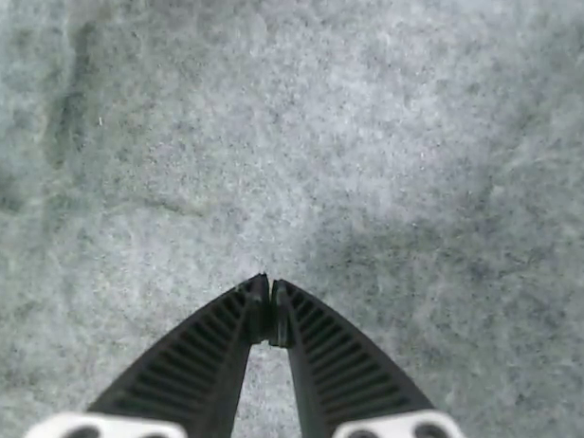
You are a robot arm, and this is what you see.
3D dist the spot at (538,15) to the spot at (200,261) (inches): 5.8
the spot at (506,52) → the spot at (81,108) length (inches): 6.2
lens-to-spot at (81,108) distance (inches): 6.6
